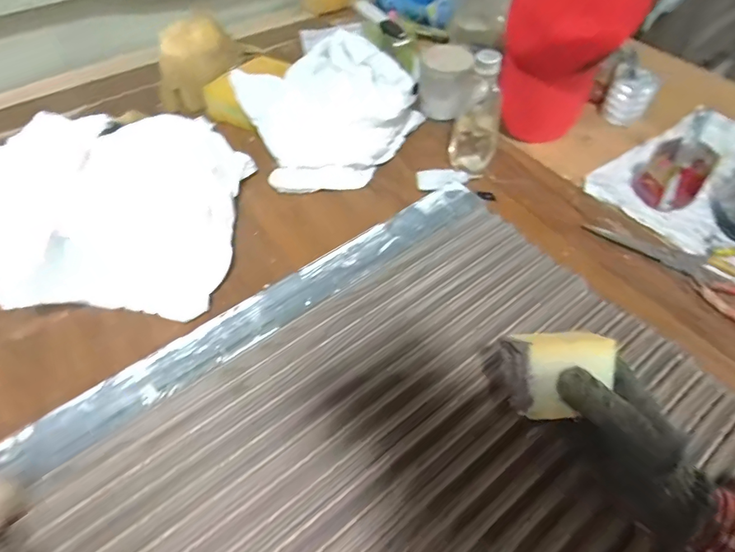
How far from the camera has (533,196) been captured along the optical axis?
24.48 inches

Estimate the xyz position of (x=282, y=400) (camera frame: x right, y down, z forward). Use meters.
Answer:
(-0.077, 0.114, 0.412)

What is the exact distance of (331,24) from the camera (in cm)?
94.5

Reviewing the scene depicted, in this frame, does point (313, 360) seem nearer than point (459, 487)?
No

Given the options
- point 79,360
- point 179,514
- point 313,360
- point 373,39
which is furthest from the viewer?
point 373,39

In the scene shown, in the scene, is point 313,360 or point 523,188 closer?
point 313,360

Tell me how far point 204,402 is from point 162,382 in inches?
1.98

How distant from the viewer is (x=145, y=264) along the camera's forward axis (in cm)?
53.0

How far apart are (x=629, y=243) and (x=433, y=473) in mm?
403

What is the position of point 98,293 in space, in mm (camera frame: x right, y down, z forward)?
(-310, 20, 514)

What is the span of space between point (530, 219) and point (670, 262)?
17.4 cm

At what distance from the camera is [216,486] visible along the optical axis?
1.205 ft

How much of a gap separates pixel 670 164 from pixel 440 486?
496 millimetres

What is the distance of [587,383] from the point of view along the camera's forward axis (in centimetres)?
31.8

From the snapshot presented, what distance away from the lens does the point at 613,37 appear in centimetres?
59.0

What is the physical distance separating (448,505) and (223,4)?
112.8 centimetres

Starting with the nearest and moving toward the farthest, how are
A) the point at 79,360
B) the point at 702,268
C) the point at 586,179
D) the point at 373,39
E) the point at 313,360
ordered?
the point at 313,360
the point at 79,360
the point at 702,268
the point at 586,179
the point at 373,39

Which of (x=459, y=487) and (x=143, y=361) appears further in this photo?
(x=143, y=361)

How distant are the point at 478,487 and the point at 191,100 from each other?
0.736 meters

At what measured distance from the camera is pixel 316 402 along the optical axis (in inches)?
16.02

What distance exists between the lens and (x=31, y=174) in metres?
0.500

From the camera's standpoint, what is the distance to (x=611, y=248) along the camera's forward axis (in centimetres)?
57.4

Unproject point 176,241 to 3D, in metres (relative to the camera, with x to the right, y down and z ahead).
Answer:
(-0.229, -0.042, 0.535)
